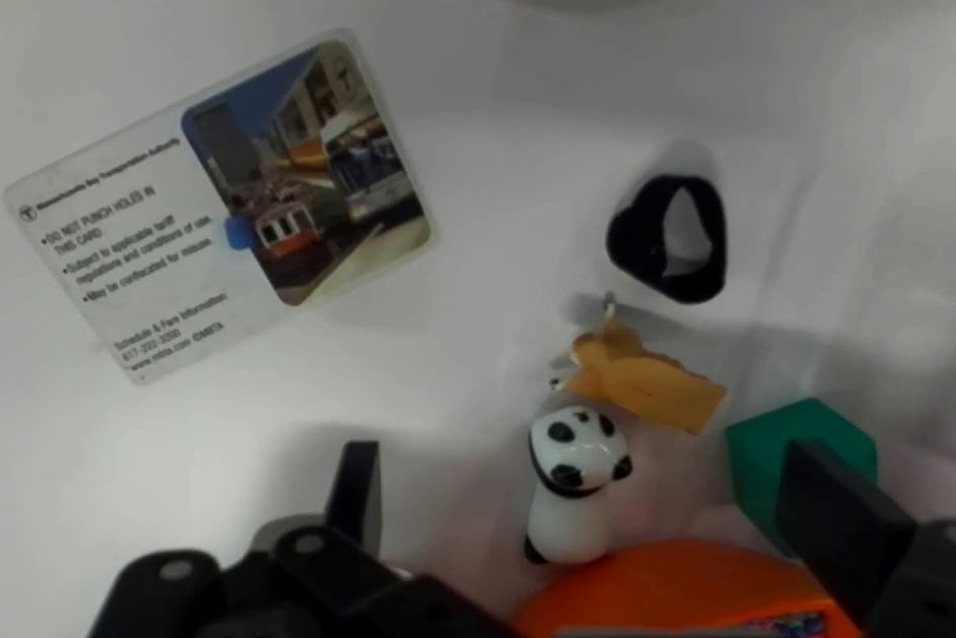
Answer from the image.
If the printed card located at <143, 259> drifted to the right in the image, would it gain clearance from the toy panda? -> no
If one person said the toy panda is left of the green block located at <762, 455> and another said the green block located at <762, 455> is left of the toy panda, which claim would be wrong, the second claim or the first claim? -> the second claim
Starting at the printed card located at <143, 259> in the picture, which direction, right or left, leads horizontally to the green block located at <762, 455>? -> right
